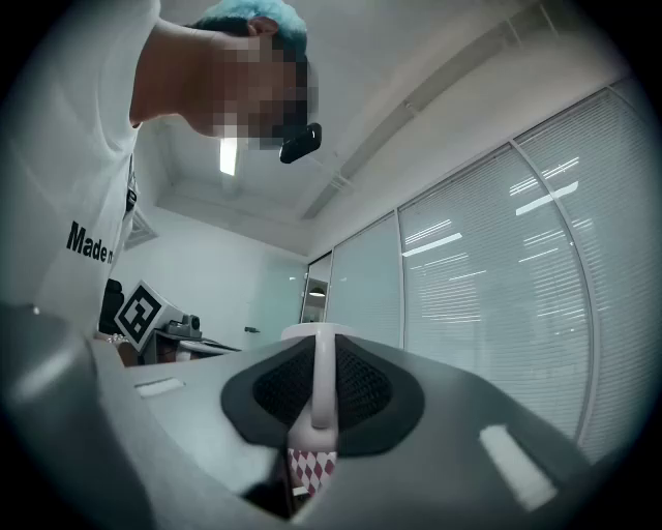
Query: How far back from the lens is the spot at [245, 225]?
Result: 2.81 m
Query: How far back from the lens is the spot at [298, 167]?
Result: 2.39 m
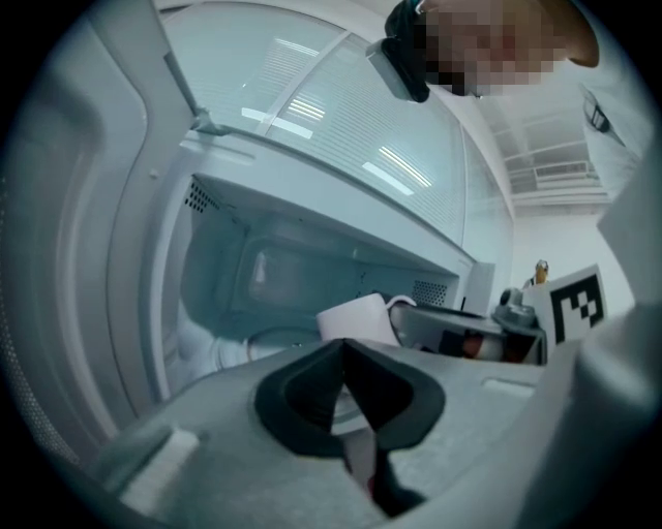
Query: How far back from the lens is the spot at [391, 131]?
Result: 0.54 m
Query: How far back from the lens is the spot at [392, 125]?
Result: 0.54 m
